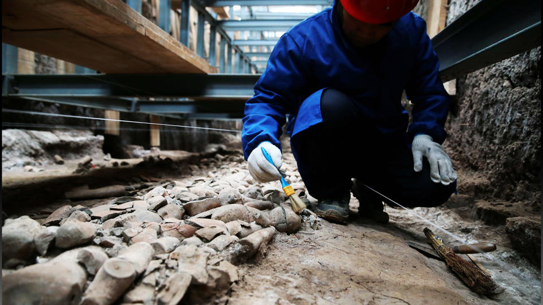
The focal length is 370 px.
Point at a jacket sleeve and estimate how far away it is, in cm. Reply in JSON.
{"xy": [427, 92], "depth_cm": 139.7}
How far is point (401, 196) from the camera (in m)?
1.424
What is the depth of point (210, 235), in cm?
93.5
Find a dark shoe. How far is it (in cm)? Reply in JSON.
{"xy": [369, 203], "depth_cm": 154.2}
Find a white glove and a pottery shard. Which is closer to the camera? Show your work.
White glove: at (433, 158), depth ≈ 131.8 cm
Pottery shard: at (253, 243), depth ≈ 94.0 cm
Compare the depths: 94.0 < 131.8
Closer: pottery shard
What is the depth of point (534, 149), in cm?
134.2
